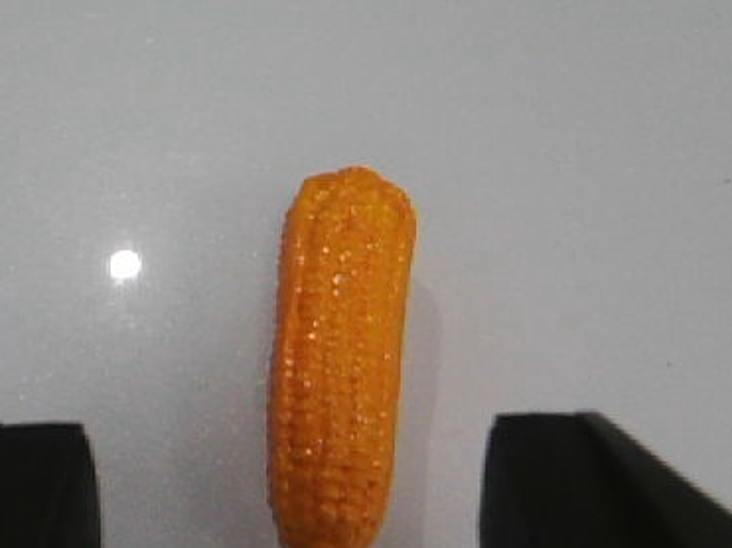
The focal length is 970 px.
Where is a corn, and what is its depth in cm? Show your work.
Position in the image: (348, 235)
Opposite edges: (270, 371), (399, 383)
Span in pixels = sqrt((399 - 270)**2 + (383 - 371)**2) = 130 px
Real span ~ 4.0 cm
Distance = focal length * real span / span in pixels = 970 * 4.0 / 130 = 29.8 cm
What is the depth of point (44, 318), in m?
0.352
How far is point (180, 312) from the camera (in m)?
0.352
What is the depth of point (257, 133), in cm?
39.4
